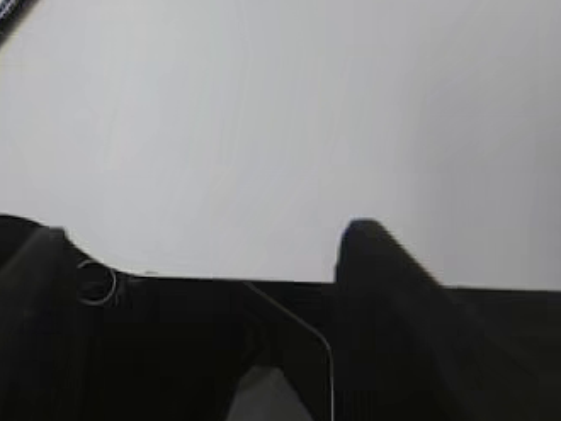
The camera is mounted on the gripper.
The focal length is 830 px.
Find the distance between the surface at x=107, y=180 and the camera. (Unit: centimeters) 33.6cm.
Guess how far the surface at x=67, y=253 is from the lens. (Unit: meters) 0.109m.
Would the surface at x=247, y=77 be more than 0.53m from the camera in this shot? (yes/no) No.
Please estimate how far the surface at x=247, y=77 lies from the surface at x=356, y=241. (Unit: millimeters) 222mm.
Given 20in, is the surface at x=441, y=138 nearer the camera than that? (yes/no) Yes.
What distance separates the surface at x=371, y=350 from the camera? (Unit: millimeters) 103mm.
